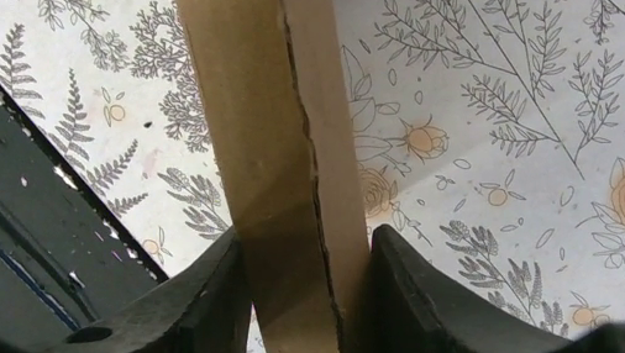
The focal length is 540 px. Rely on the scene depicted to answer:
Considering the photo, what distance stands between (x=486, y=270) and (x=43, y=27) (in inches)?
9.61

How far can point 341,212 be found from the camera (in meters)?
0.12

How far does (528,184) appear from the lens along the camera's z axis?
258mm

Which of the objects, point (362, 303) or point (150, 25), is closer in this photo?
point (362, 303)

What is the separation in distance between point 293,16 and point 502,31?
0.15 meters

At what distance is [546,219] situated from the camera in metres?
0.27

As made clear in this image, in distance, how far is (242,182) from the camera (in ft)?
0.40

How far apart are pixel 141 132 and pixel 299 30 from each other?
0.17 meters

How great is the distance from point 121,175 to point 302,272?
169 mm

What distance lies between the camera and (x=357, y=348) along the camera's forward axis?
0.13 meters

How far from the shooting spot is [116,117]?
0.832 ft

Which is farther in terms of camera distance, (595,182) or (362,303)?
(595,182)

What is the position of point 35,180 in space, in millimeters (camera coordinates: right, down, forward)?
(-139, 2, 268)

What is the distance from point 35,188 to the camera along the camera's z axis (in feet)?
0.88

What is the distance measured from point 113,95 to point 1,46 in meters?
0.05

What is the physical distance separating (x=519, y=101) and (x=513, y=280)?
9.7cm

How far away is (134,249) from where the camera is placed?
0.28 m

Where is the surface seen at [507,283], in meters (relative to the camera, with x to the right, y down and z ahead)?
(0.102, 0.056, 0.281)

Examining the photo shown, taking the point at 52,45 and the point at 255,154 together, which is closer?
the point at 255,154

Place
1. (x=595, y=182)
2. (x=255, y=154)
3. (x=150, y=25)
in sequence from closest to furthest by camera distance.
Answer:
(x=255, y=154) → (x=150, y=25) → (x=595, y=182)

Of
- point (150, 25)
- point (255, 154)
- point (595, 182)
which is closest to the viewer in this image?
point (255, 154)

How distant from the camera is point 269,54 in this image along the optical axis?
0.11 meters

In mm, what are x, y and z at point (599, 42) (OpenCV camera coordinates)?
(126, -59, 230)
